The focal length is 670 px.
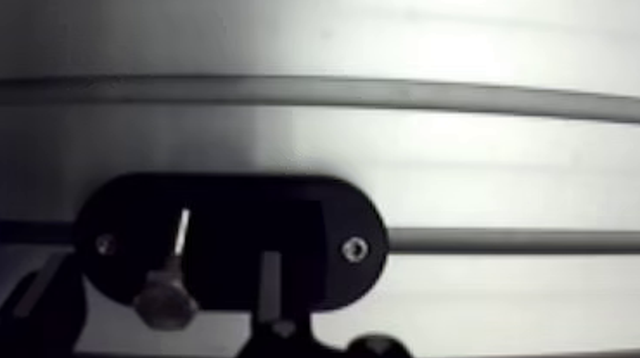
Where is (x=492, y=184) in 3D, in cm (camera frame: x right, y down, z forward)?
(5.9, 0.1, 22.4)

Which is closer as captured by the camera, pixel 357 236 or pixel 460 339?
pixel 357 236

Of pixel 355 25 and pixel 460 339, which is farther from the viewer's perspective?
pixel 460 339

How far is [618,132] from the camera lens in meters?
0.224

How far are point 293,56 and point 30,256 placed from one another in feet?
0.381

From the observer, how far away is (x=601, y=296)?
236 mm

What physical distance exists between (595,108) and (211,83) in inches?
5.42

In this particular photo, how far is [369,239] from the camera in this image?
0.214m

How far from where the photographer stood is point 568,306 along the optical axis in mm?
236

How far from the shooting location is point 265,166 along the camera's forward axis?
21.9 cm

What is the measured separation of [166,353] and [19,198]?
77mm

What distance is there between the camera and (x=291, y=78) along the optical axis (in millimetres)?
219

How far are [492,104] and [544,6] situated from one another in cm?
4.0

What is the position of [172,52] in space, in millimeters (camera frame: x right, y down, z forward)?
(-48, -41, 210)

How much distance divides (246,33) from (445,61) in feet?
0.216

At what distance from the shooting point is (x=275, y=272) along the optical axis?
158 mm

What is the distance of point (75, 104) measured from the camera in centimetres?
21.1

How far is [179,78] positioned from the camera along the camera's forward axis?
0.215 meters

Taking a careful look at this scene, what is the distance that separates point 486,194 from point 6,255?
0.172 m

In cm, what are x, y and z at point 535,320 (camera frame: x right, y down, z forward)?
(8.1, 5.2, 23.6)
